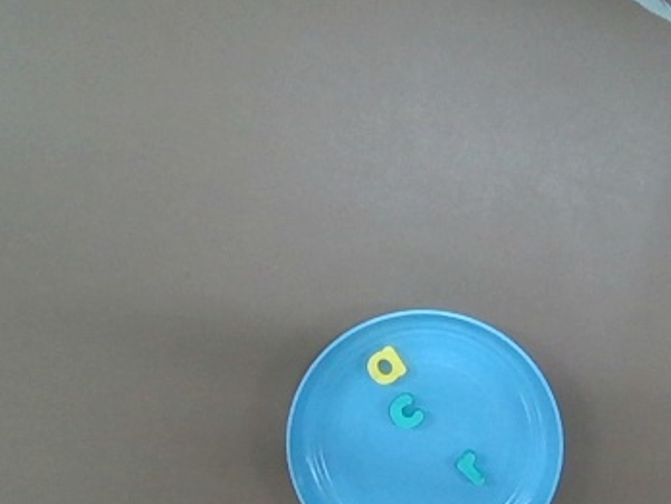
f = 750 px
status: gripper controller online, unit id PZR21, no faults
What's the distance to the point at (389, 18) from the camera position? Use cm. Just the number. 53.7
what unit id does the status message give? the unit id is PZR21.
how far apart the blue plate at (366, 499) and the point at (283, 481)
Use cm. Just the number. 6.5
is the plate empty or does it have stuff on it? it has stuff on it
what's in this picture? a round blue plate on a plain brownish-grey surface, holding a yellow letter a and two green letters that look like a c and an r.
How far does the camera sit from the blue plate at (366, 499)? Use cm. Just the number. 54.4
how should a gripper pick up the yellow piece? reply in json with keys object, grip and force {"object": "yellow letter a", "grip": "pinch the outer edges from above", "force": "light"}
